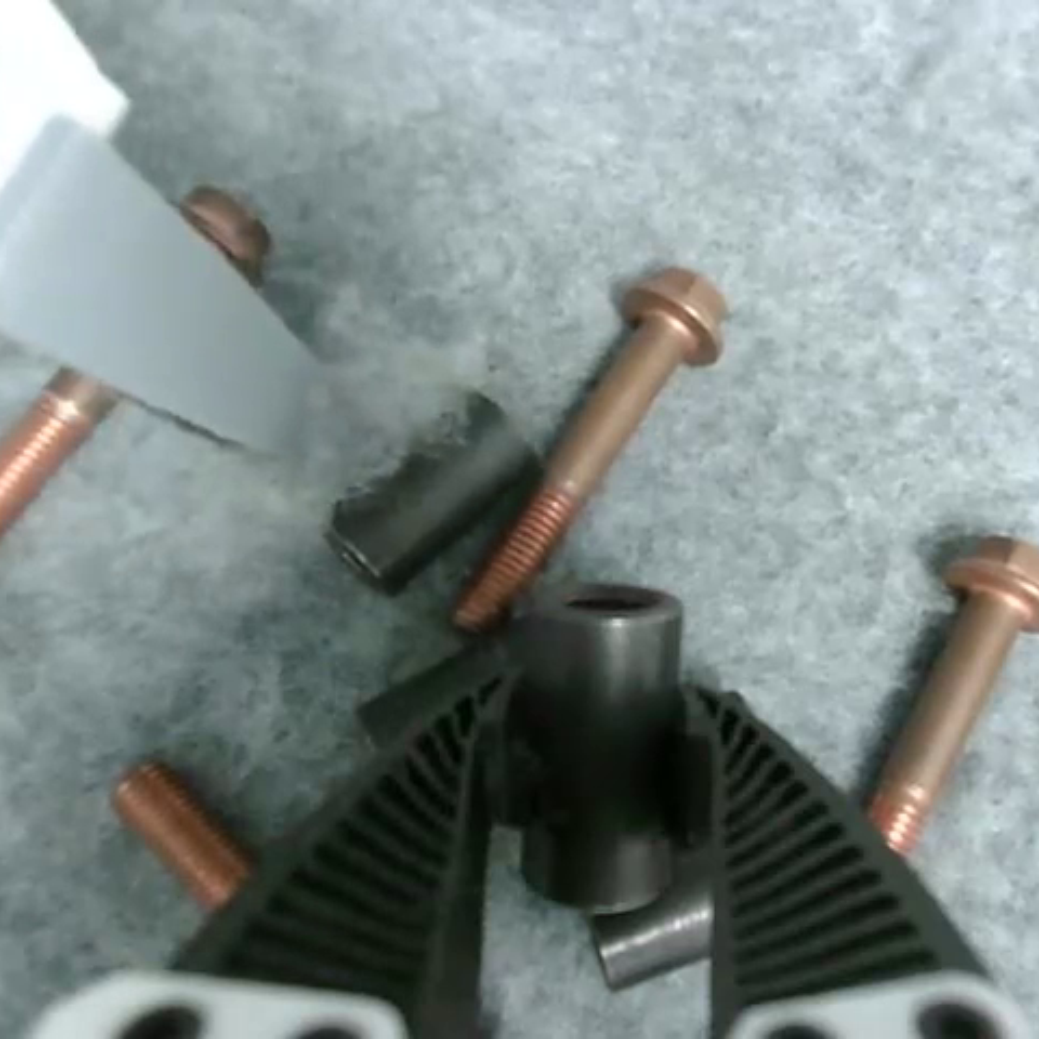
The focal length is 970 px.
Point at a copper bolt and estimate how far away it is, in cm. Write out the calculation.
Location: (1007, 579)
Opposite edges: (878, 788), (1036, 547)
Size in the image = √((1036 - 878)² + (788 - 547)²) = 288 px
Real size ≈ 4.6 cm
Depth = focal length · real size / size in the image = 970 · 4.6 / 288 = 15.5 cm
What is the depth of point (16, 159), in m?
0.094
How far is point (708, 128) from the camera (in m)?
0.199
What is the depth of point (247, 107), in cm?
18.8
